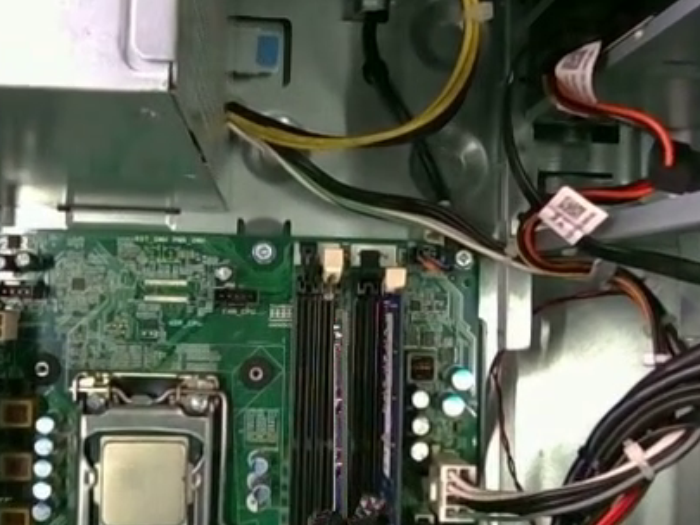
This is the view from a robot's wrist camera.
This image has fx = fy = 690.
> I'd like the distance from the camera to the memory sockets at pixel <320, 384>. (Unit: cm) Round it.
Its depth is about 24 centimetres.
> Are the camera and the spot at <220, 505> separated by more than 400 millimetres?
no
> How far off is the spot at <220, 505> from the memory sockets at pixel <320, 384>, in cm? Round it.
Just about 5 centimetres.
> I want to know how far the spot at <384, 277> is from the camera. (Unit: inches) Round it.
9 inches, roughly.
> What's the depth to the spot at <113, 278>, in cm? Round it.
It's roughly 24 centimetres from the lens.
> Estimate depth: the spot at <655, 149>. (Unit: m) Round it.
It's 0.19 metres away.
